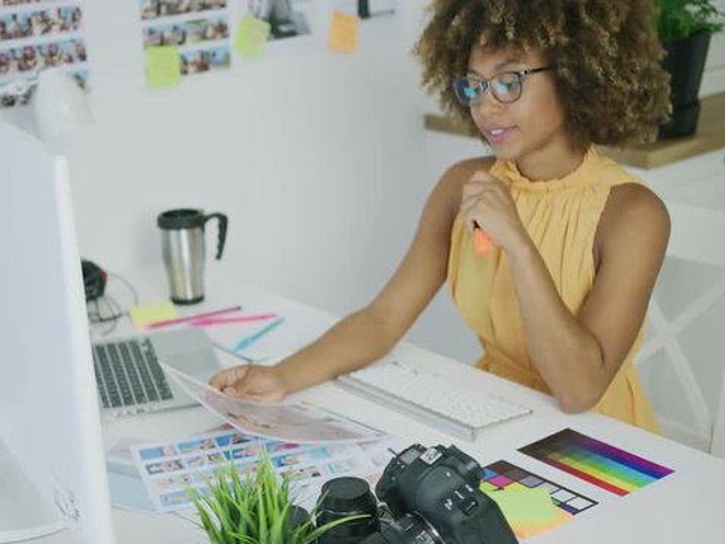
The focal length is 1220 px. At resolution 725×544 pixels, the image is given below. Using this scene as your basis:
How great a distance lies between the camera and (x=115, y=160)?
2.34 m

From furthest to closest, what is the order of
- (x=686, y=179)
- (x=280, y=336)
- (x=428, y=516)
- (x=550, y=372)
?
(x=686, y=179) > (x=280, y=336) > (x=550, y=372) > (x=428, y=516)

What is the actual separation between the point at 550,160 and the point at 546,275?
0.26 meters

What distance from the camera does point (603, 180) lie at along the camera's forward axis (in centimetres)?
192

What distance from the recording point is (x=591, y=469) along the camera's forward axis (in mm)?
1536

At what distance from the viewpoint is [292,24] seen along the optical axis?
8.27 feet

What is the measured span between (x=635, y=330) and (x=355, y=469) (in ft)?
1.68

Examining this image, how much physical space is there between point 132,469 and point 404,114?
1.41 meters

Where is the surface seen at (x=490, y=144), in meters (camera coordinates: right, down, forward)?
(0.20, -0.20, 1.91)

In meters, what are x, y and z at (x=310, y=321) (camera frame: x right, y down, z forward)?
(-0.09, 0.09, 2.12)

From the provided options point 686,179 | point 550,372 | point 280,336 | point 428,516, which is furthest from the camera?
point 686,179

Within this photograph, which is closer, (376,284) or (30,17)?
(30,17)

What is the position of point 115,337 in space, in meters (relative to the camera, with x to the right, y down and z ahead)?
(-0.42, 0.11, 2.05)

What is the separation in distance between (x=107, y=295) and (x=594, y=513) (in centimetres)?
114

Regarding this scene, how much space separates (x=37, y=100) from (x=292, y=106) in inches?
27.2

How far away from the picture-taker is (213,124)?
2.46 metres

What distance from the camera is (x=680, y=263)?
264 cm

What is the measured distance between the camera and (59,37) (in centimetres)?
220

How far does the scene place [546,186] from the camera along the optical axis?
1.94 m

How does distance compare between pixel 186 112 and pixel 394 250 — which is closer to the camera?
pixel 186 112

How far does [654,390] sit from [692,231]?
0.75 metres

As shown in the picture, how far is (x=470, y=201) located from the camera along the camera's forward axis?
1811mm

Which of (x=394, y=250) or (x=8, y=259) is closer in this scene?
(x=8, y=259)
